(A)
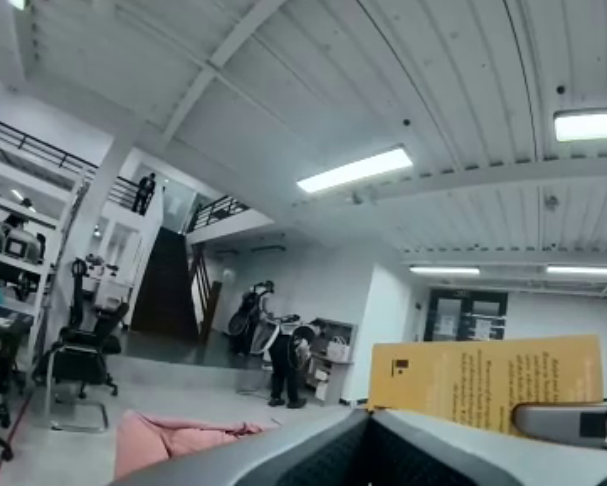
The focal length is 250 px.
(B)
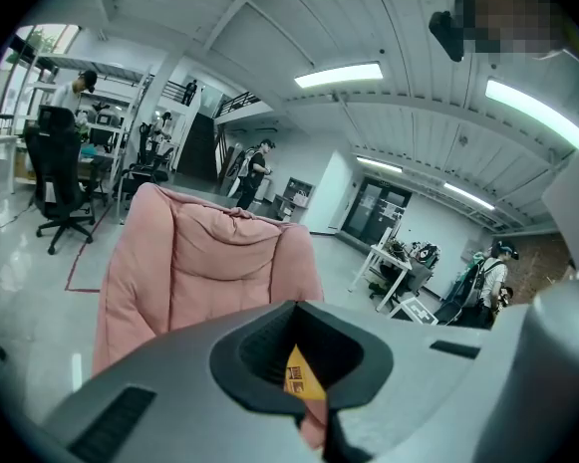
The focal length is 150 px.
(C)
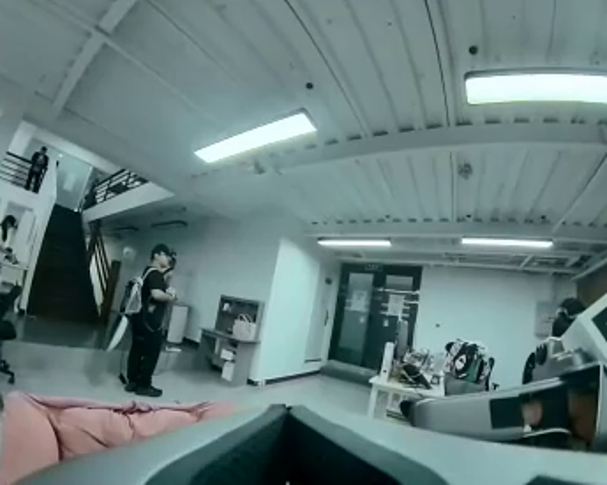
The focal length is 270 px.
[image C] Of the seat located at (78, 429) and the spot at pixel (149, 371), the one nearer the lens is the seat located at (78, 429).
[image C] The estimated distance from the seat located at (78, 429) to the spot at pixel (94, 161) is 5.86 metres.
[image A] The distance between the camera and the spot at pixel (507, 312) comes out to 3.74 metres.
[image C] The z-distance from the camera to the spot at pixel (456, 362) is 2.21 metres.
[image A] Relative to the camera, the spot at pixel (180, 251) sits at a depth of 5.52 metres.
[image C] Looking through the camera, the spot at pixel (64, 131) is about 2.19 metres away.
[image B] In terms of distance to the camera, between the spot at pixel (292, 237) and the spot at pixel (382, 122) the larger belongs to the spot at pixel (382, 122).
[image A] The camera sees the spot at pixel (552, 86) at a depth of 1.06 metres.
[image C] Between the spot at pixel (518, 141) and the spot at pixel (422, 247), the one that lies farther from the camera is the spot at pixel (422, 247).
